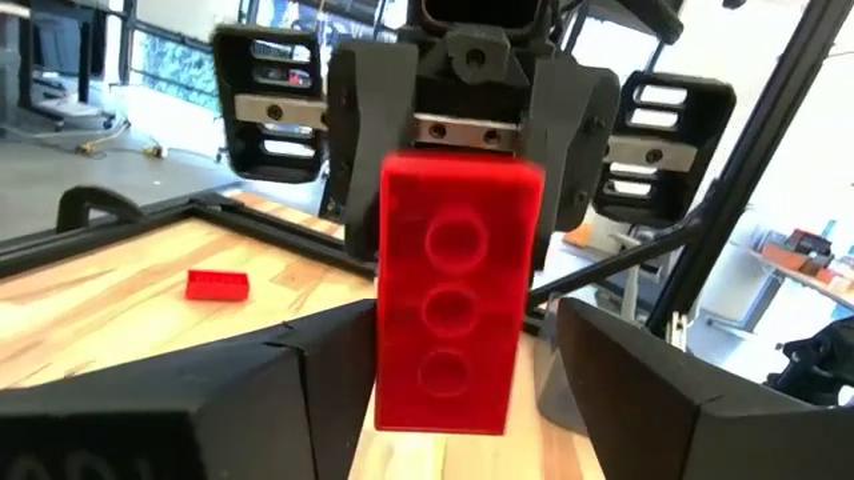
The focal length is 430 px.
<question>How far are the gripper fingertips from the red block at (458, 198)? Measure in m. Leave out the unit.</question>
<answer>0.035</answer>
